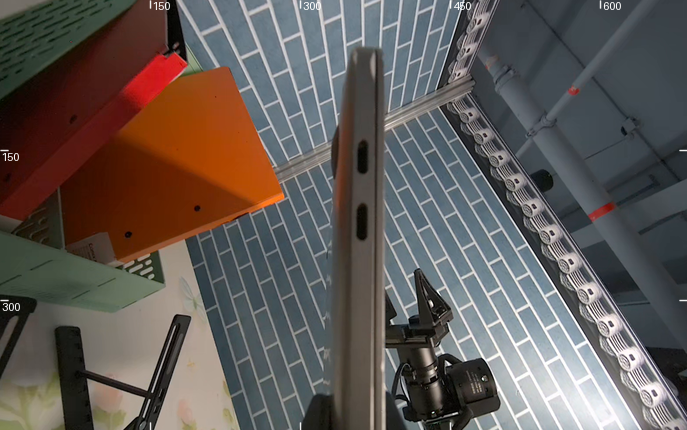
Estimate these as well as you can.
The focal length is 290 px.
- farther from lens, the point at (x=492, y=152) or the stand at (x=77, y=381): point at (x=492, y=152)
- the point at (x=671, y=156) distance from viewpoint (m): 2.016
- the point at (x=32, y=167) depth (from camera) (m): 0.259
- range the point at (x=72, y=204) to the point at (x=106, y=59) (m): 0.207
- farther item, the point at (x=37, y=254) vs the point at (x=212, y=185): point at (x=212, y=185)
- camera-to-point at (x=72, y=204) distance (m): 0.384
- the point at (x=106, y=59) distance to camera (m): 0.276
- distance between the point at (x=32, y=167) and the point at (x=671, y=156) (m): 3.124
